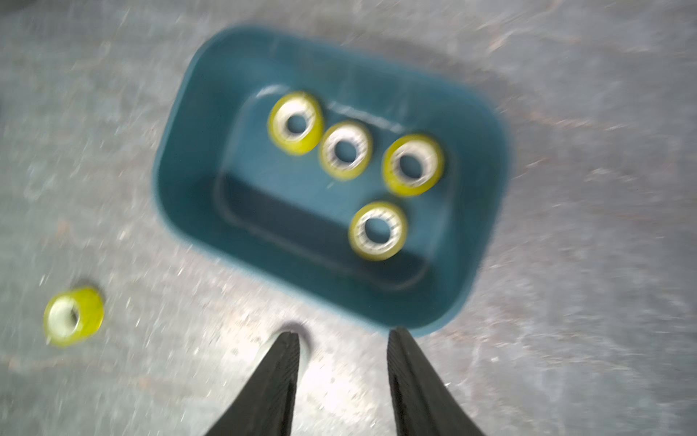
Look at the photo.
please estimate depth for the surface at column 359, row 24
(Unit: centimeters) 24.5 cm
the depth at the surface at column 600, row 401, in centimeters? 20.2 cm
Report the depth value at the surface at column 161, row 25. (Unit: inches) 10.8 in
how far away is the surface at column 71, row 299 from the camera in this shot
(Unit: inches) 9.8 in
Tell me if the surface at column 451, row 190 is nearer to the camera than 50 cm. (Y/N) Y
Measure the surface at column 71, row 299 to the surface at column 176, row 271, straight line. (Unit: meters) 0.108 m
